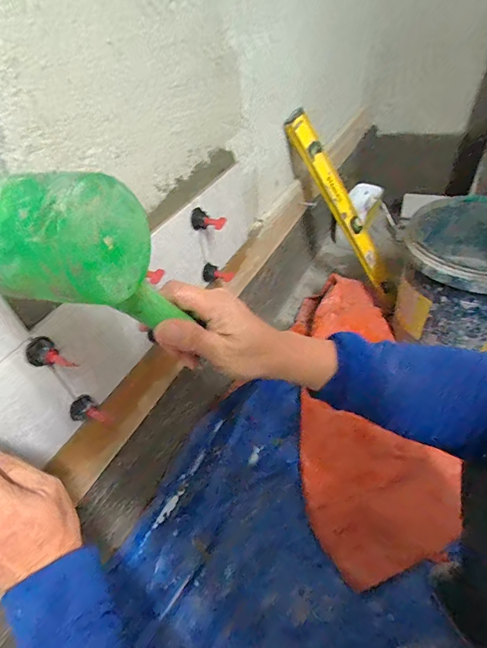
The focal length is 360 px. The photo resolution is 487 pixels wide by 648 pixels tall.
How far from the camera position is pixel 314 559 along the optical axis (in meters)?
0.66

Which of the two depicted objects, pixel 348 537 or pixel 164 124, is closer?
pixel 164 124

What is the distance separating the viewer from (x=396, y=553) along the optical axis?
63.0 centimetres

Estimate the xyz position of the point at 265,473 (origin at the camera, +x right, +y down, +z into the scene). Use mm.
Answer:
(47, 322, 769)

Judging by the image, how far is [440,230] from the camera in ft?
3.21

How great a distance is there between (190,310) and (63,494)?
0.615 ft

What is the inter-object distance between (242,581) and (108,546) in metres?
0.25

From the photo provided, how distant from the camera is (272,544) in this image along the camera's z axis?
679mm

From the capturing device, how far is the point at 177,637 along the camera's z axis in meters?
0.58

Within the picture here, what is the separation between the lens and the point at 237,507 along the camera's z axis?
28.32 inches

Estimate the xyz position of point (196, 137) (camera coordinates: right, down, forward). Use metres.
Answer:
(-0.068, -0.268, 0.540)

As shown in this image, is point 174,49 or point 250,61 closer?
point 174,49

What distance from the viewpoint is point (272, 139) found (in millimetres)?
779

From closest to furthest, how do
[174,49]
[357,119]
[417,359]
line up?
1. [417,359]
2. [174,49]
3. [357,119]

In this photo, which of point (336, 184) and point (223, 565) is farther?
point (336, 184)

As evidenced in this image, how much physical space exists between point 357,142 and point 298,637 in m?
1.39

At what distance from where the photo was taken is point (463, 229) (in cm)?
94.3

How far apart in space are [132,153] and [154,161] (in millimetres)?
44

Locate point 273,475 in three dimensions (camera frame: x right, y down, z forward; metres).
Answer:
(0.063, 0.324, 0.763)

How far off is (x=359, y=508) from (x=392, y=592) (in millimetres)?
137

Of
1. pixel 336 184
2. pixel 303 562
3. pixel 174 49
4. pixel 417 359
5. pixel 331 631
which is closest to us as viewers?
pixel 417 359

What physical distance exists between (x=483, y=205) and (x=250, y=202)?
0.57 meters

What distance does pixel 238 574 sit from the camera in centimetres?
65.1
